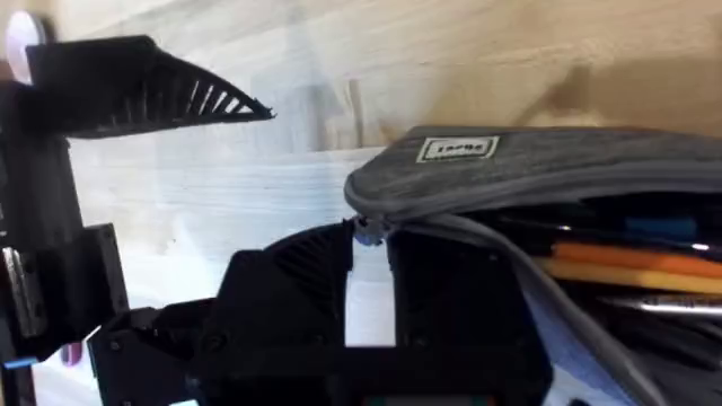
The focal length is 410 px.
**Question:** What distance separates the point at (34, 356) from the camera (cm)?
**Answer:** I'd estimate 18.3 cm.

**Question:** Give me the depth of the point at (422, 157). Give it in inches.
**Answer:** Maybe 8.4 in.

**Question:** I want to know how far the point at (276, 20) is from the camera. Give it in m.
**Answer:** The point at (276, 20) sits about 0.303 m away.

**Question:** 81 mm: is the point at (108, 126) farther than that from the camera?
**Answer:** yes

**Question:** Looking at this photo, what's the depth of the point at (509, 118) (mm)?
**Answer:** Estimated at 228 mm.

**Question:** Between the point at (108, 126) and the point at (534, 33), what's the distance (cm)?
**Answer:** I get 21.7 cm.

